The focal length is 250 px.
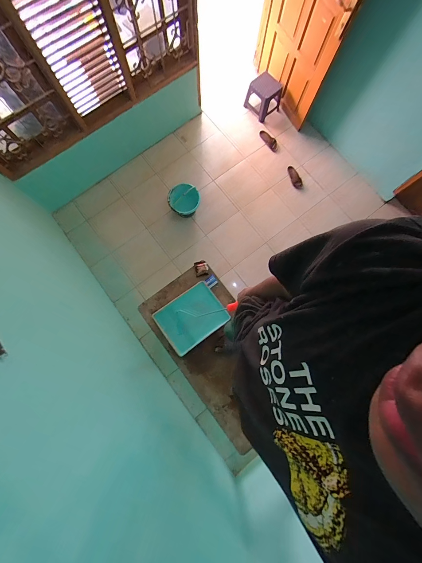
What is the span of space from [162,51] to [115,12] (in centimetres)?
43.1

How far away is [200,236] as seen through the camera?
7.760ft

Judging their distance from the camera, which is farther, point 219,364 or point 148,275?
point 148,275

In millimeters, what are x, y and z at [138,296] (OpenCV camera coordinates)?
(-663, 135, 2288)

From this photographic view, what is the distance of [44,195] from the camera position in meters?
2.11

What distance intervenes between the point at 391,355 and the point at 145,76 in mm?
2638

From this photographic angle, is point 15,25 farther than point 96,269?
No

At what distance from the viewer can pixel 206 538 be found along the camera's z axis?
1160 mm

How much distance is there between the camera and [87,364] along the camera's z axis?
1.55m

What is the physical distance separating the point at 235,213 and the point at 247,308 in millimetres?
1920

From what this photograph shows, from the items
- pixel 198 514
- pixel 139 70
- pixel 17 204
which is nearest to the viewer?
pixel 198 514

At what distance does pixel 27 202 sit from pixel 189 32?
186.6 cm

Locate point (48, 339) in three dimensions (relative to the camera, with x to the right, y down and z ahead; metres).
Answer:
(-0.925, 0.330, 1.437)

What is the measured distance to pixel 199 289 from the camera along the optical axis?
1.43 meters

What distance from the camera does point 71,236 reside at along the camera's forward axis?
7.351 feet

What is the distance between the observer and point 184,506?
1234 mm

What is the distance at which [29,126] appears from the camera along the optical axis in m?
1.84

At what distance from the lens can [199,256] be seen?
238.1 cm

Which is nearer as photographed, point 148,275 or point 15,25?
point 15,25

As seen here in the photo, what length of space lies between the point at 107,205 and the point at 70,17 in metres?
1.33

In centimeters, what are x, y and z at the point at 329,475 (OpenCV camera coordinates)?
(12.1, 19.9, 25.8)

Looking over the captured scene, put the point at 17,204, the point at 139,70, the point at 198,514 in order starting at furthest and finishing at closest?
the point at 139,70
the point at 17,204
the point at 198,514

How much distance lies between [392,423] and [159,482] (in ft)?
5.01
